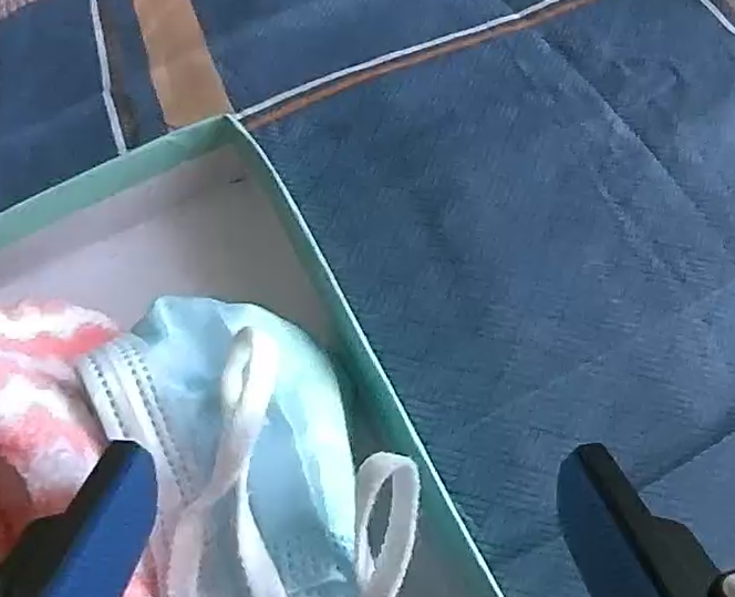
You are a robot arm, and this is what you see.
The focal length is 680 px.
(1) Which is more close to camera, the point at (12, 590) or the point at (265, 49)? Answer in JSON.
Solution: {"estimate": "point at (12, 590)"}
(2) Estimate the true distance between the point at (402, 369) and the point at (6, 470). In mm, please. Answer in JSON.
Solution: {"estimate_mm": 107}
(3) From the camera's point of view, which is nearer: the point at (308, 124) or the point at (402, 369)? Answer in JSON.
Solution: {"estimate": "point at (402, 369)"}
(4) The point at (6, 470) is less than 180 millimeters from camera, true? Answer in JSON.
Solution: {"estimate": true}
(5) distance camera the point at (694, 389)
In mm, please. Answer in JSON.
Solution: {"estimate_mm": 171}
(6) Estimate the distance between the camera and the point at (402, 147). In mm, please. Answer in JSON.
Solution: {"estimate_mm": 223}
